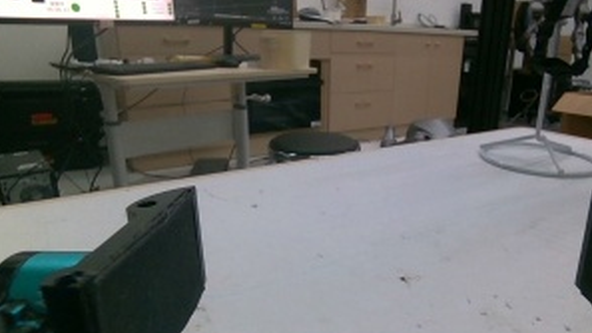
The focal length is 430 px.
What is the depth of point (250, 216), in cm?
33.9
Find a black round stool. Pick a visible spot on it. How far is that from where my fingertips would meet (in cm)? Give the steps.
Where the fingertips would meet: pixel (383, 216), depth ≈ 11.4 cm
Black round stool: pixel (297, 144), depth ≈ 147.7 cm
Forward = object depth − fingertip depth = 147.7 − 11.4 = 136.3 cm
Right of the fingertips ≈ -17.7 cm
Down from the fingertips ≈ -15.3 cm
Straight-line distance = √(forward² + right² + down²) = √(136.3² + (-17.7)² + (-15.3)²) = 138.3 cm
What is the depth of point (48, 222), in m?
0.32
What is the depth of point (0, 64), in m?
2.36
